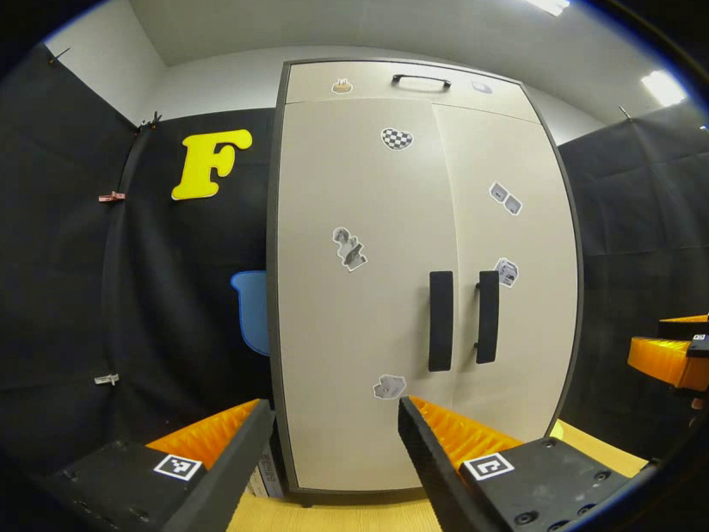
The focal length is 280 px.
the spot at pixel 282,135-the spot at pixel 233,83 closer to camera:
The spot at pixel 282,135.
proximity winner the spot at pixel 129,163 vs the spot at pixel 490,234:
The spot at pixel 490,234.
depth reading for the spot at pixel 453,454:
7.9 centimetres.
the spot at pixel 453,454 / the spot at pixel 446,219 distance:
35.3 centimetres.
the spot at pixel 490,234 to the spot at pixel 233,83 straight line:
139.4 centimetres.
camera depth of the spot at pixel 446,219:
37.9 centimetres.
